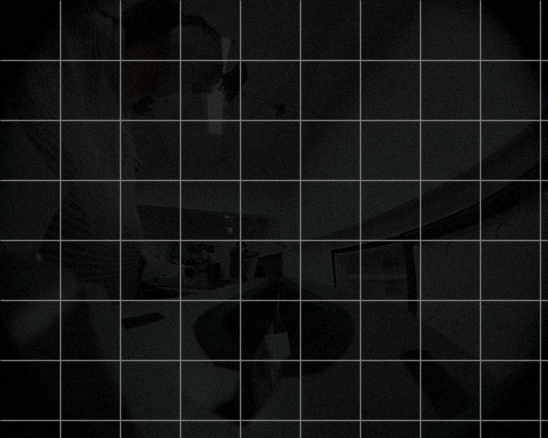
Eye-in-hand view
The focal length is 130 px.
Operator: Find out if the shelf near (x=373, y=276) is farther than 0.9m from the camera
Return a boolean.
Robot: False
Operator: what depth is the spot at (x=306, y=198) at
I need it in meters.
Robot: 2.12m.
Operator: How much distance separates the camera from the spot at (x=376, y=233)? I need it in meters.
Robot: 1.03m.
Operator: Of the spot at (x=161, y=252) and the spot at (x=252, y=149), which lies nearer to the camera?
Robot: The spot at (x=252, y=149).
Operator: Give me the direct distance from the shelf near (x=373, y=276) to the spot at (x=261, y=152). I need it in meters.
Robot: 2.74m.
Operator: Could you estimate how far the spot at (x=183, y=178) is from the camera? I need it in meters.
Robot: 2.48m.
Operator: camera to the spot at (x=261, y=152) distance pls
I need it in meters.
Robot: 2.55m.
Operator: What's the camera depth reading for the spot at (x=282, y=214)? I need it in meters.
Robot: 2.89m.
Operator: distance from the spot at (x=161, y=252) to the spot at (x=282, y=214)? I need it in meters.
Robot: 5.41m.
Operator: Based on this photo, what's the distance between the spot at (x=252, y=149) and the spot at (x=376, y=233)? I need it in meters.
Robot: 2.52m.
